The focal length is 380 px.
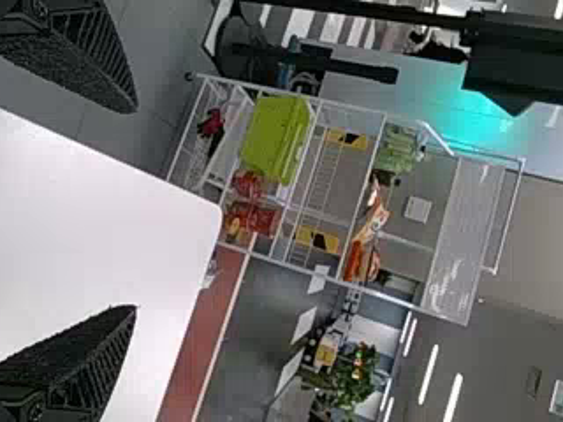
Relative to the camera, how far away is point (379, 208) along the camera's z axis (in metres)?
1.46

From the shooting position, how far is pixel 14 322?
304 mm

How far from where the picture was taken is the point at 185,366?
2.78 m

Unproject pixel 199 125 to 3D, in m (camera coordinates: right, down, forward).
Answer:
(-0.369, -0.387, 1.728)

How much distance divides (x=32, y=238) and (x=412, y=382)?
10.39 meters

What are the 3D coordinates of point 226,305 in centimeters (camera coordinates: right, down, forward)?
(-43.7, 74.3, 302.3)

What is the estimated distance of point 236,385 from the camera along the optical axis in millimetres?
4068

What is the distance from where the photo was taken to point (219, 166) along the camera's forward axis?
199.8cm

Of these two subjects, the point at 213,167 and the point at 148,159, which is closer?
the point at 148,159

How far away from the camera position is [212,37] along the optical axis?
180.8cm

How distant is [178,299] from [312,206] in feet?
5.88

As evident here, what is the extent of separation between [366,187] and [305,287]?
4.95 m

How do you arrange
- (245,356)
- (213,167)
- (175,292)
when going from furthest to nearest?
(245,356)
(213,167)
(175,292)

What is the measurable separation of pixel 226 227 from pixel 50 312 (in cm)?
127.9

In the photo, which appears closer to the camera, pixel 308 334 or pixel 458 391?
pixel 458 391

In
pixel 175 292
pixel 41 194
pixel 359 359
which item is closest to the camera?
pixel 41 194

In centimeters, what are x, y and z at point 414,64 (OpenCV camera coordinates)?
(80.3, -88.9, 227.3)

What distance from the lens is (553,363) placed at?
10.785ft

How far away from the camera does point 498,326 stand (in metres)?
4.92

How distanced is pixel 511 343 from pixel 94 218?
16.747 ft

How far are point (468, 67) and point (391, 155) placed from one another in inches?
19.40

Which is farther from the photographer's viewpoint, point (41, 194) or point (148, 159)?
point (148, 159)

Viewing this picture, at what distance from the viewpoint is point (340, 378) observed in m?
8.86
